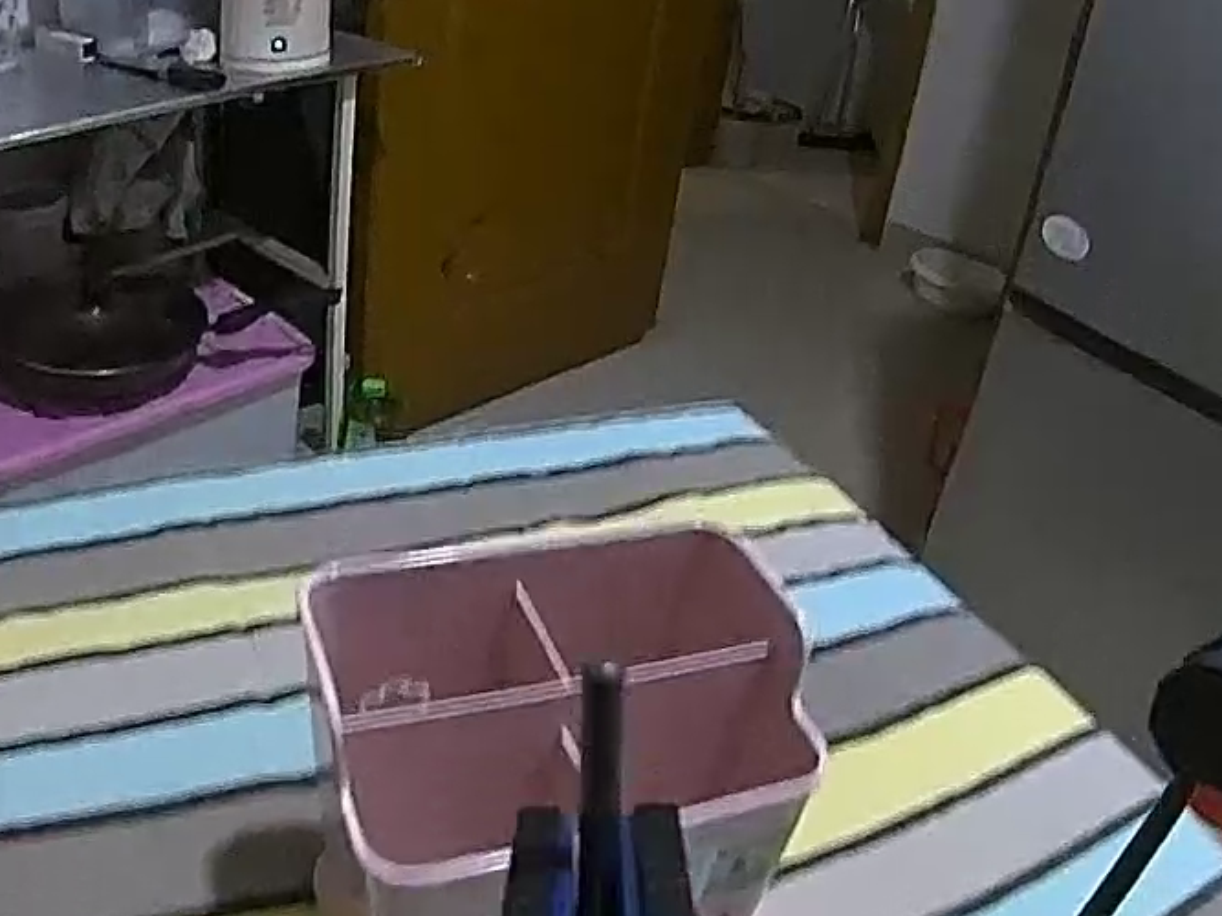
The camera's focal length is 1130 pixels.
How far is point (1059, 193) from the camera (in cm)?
116.2
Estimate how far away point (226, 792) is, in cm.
42.4
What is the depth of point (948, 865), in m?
0.438
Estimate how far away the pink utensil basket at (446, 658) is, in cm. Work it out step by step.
Actual size ≈ 15.0 cm
Edges: (338, 796), (817, 732)
Apparent size = √((817 − 338)² + (796 − 732)²) = 483 px
Distance from the camera = focal length × actual size / apparent size = 1130 × 15.0 / 483 = 35.1 cm
